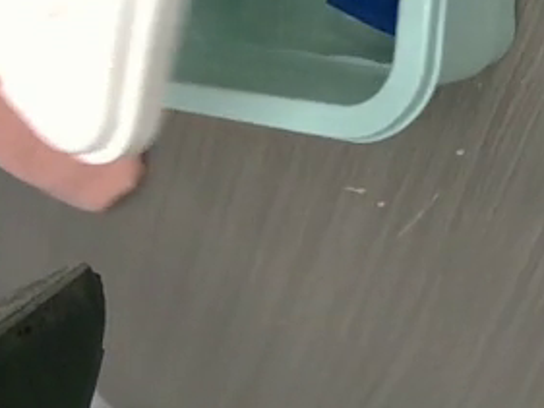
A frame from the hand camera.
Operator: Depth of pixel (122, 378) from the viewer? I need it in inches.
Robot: Around 23.7 inches
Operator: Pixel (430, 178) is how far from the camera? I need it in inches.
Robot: Around 17.1 inches
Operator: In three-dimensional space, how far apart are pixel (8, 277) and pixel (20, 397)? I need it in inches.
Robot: Around 22.4 inches
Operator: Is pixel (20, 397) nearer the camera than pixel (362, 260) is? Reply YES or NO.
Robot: YES
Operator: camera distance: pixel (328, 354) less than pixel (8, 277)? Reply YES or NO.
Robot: YES
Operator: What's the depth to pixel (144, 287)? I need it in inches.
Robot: Around 22.6 inches
